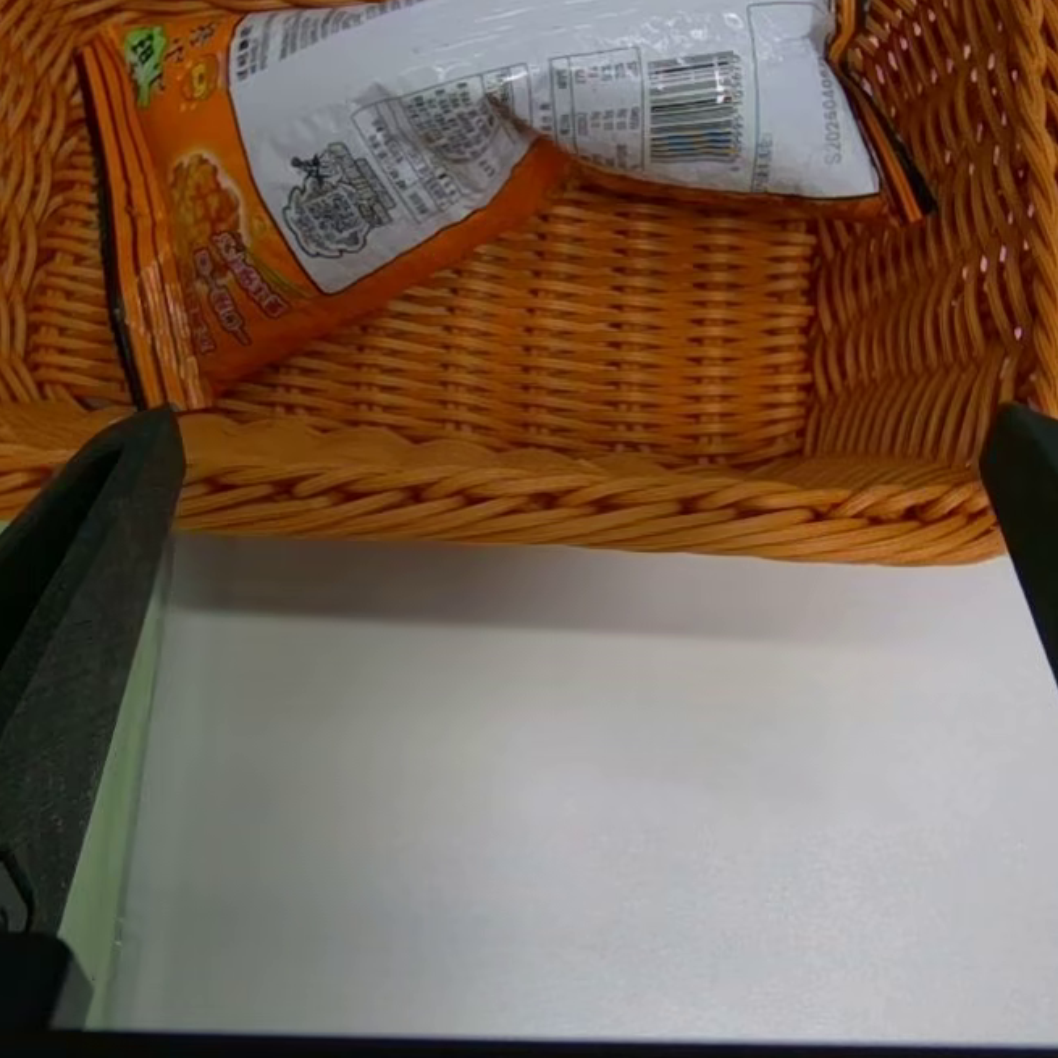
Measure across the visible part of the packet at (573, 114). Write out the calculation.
Real size ≈ 19.4 cm
Endpoints: (102, 228), (843, 49)
Apparent size = √((843 - 102)² + (228 - 49)²) = 762 px
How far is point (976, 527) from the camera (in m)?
0.21
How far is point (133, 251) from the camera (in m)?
0.28
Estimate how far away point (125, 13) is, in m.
0.31
